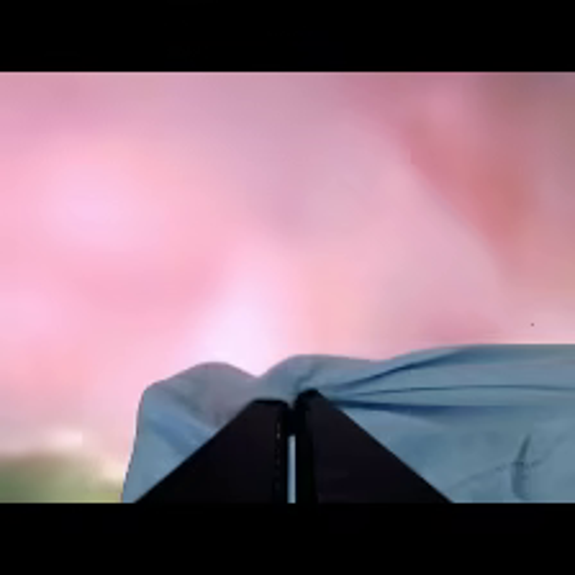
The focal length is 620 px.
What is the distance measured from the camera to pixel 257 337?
0.262m

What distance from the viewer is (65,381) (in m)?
0.231

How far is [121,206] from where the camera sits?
0.804 ft

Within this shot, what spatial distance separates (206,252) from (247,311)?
3.0cm

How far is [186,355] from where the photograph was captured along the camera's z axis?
0.819ft

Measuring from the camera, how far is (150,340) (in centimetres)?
24.4

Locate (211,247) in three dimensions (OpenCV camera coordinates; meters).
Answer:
(-0.024, -0.021, 0.257)

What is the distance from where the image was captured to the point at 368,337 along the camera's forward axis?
28.2cm

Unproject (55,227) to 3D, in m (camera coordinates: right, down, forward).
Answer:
(-0.082, -0.027, 0.235)

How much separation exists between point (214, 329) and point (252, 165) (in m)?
0.074

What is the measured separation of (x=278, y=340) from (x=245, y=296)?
24 millimetres

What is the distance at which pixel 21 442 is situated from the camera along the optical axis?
224mm

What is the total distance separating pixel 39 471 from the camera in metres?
0.225

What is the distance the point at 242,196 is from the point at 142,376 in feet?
0.284

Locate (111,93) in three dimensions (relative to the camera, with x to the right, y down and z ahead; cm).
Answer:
(-6.4, -8.3, 24.9)

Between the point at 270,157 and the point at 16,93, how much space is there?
10.5cm

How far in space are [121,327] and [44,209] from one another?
0.054 metres

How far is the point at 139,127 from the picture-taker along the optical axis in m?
0.253
